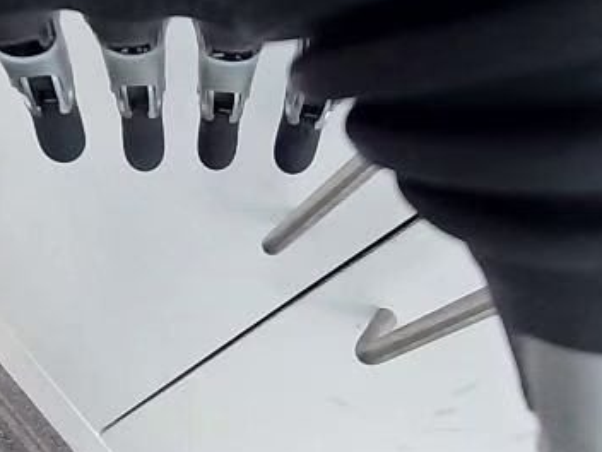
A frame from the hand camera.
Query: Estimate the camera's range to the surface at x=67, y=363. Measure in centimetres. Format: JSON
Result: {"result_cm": 46.1}
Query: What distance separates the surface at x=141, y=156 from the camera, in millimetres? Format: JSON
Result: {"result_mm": 152}
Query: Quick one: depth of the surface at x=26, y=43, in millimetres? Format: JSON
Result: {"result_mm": 95}
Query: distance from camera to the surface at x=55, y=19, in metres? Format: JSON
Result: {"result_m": 0.095}
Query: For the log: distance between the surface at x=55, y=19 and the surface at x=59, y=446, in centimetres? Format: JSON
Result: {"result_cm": 60.4}
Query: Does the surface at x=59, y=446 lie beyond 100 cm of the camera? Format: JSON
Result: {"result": false}
